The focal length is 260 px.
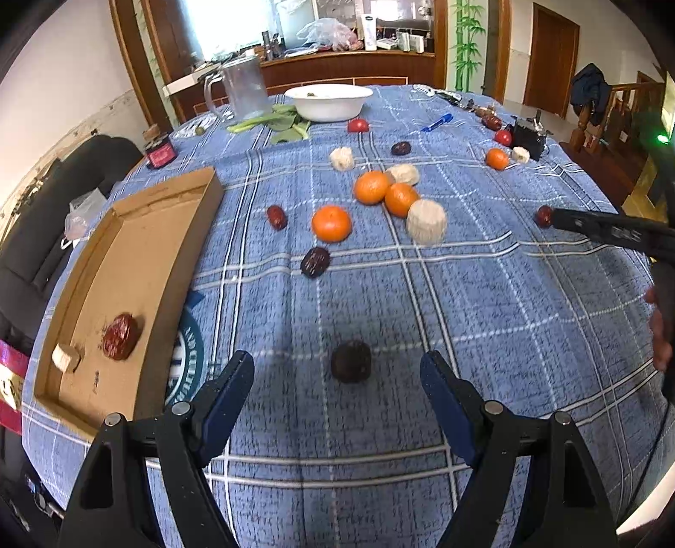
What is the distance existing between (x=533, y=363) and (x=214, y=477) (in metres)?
0.227

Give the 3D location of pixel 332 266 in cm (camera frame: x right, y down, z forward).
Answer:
(-0.4, -0.6, 21.0)

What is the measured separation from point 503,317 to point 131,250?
0.402 m

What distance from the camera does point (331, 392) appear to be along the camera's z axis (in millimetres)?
150

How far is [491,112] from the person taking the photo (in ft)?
1.253

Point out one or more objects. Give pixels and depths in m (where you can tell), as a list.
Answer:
- cardboard tray (168, 235): 0.261 m
- clear jug (245, 86)
- biggest chunk (426, 222): 0.195 m
- white bowl (328, 101): 0.347 m
- pale chunk (66, 357)
- small red date (544, 216): 0.209 m

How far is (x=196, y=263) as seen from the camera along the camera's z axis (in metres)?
0.229

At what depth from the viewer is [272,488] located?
0.109m

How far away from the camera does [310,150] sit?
0.335 meters

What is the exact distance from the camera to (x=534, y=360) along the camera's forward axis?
0.140 meters

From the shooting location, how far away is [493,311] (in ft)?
0.554

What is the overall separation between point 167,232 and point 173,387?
0.191 m

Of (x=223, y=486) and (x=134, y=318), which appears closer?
(x=223, y=486)

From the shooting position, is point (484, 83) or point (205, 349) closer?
point (205, 349)

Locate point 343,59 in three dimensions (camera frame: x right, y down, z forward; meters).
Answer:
(0.021, -0.781, 0.719)

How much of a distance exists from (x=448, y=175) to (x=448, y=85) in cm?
96.5

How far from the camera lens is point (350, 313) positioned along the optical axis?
0.183m

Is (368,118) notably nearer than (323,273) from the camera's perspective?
No
